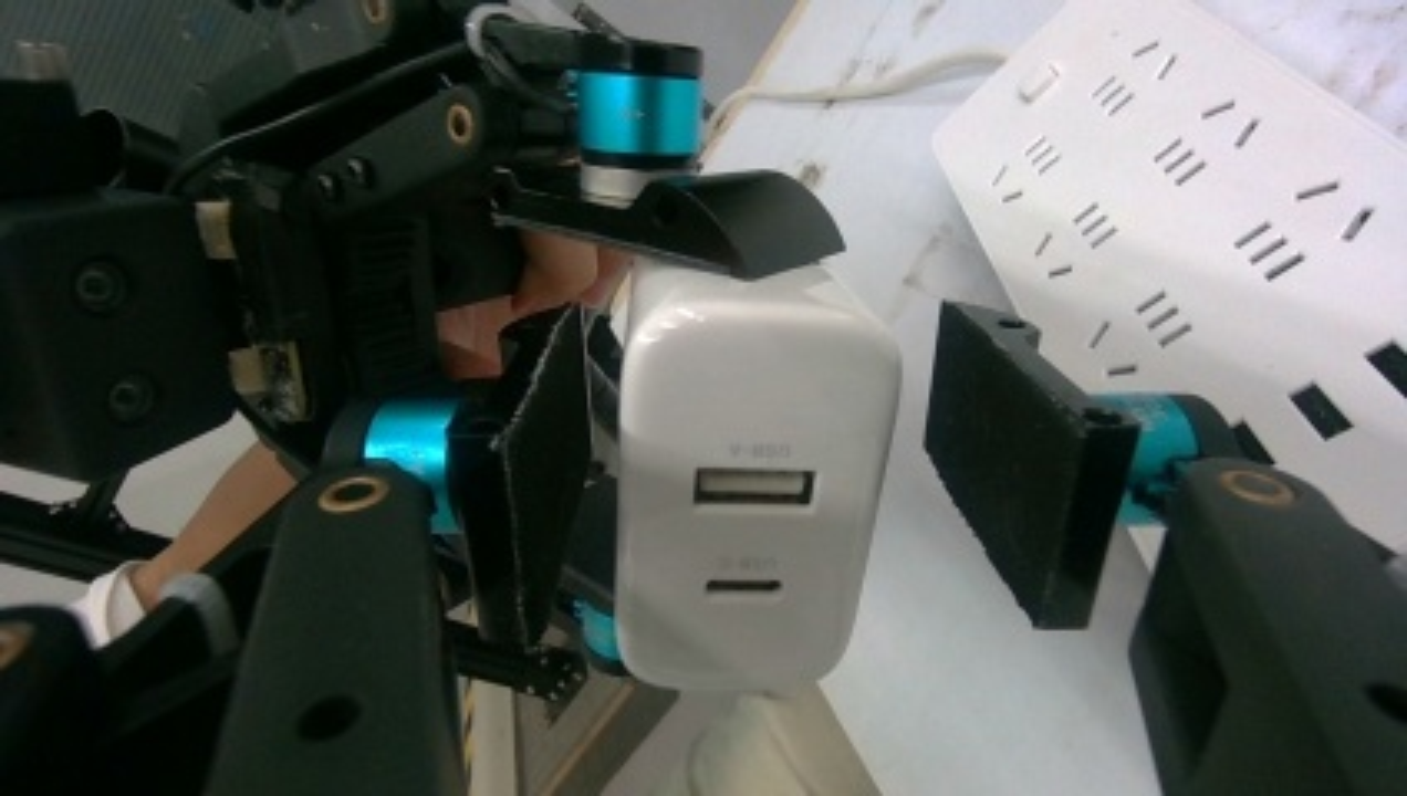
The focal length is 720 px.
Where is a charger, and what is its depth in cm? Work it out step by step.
Location: (758, 373)
Opposite edges: (623, 474), (881, 480)
Size in pixels = √((881 − 623)² + (480 − 474)²) = 258 px
Actual size ≈ 2.6 cm
Depth = focal length × actual size / size in pixels = 720 × 2.6 / 258 = 7.3 cm
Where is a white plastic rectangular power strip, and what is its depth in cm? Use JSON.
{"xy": [1179, 190], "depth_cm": 19.0}
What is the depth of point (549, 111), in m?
0.097
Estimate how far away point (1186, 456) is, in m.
0.081
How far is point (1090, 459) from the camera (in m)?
0.072
